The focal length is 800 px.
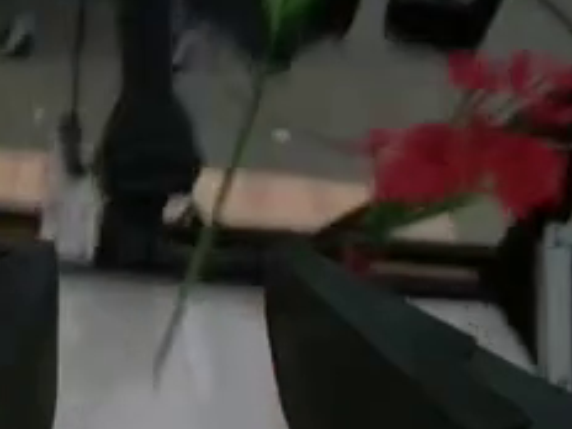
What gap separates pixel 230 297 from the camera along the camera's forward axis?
0.758m

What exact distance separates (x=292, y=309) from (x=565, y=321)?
72.7cm

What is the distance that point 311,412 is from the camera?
0.095m

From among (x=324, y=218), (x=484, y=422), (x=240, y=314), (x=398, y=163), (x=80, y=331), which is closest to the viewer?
(x=484, y=422)

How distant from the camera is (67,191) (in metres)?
0.788

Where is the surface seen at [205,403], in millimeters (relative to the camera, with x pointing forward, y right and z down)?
(652, -66, 150)

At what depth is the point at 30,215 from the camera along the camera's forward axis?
754 mm

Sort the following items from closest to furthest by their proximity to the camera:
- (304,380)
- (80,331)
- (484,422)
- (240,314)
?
(484,422)
(304,380)
(80,331)
(240,314)

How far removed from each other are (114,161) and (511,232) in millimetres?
383

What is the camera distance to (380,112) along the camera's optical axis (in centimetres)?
307.5

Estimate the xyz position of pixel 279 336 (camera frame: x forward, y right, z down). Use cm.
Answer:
(10.4, -0.1, 1.5)

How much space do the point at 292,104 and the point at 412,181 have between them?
8.218ft

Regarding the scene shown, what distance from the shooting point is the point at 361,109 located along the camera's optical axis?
306.3 cm

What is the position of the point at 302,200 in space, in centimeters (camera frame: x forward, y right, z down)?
(89.0, 1.4, -1.6)

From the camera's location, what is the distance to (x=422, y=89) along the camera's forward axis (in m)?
3.323

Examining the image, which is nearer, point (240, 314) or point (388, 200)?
point (388, 200)

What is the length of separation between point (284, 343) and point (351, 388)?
0.019 meters

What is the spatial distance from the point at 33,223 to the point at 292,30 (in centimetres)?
51.6

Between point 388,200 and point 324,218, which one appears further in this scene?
point 324,218

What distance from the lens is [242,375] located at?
68.6 cm

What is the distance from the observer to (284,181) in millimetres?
924

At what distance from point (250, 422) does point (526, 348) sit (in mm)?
286
